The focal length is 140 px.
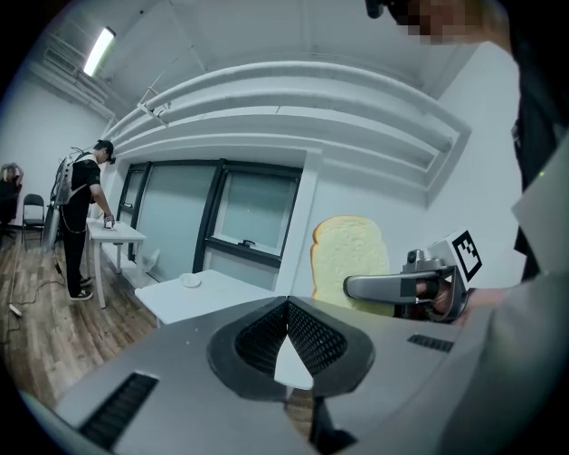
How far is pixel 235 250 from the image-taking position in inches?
49.37

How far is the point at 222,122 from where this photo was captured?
1020mm

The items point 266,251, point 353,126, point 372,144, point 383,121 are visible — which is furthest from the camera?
point 266,251

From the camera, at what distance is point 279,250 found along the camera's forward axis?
4.100 feet

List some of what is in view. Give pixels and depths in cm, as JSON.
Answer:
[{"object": "plate", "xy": [189, 281], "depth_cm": 67.1}]

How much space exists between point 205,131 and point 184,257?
1.441 m

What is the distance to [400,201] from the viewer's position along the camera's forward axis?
0.823 meters

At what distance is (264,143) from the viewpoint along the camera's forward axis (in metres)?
0.979

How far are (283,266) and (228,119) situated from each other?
4.314 ft

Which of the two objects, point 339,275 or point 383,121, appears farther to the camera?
point 383,121

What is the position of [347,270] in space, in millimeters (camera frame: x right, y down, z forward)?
(75, 50, 149)

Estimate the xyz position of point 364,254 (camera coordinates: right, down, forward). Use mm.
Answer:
(98, 33, 152)

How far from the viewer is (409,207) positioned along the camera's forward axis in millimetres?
807

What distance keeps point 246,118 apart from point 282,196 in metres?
0.762

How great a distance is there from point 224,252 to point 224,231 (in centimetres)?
22.6

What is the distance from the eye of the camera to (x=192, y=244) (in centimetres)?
141.2

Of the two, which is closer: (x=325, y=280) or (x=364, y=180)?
(x=325, y=280)

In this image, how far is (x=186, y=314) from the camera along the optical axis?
17.15 inches
